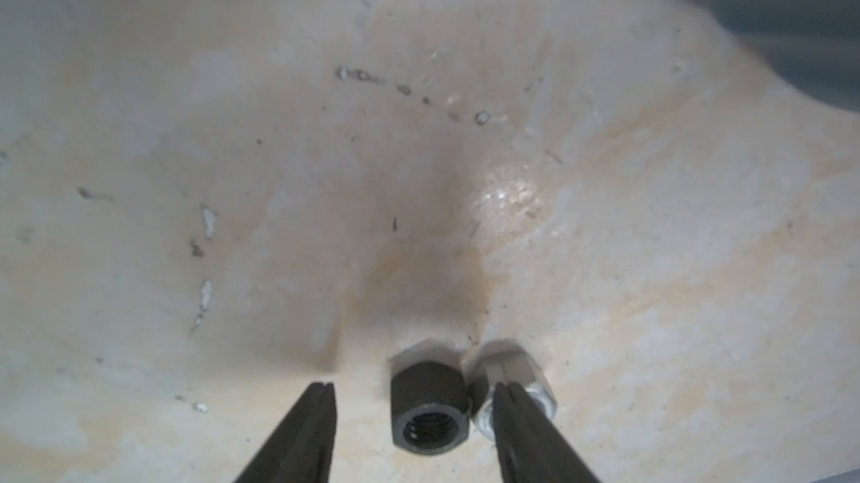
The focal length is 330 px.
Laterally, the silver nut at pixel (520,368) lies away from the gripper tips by 1.4 in to the right.
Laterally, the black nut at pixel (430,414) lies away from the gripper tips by 0.3 in to the right.
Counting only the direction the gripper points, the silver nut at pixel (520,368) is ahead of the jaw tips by 0.2 in.
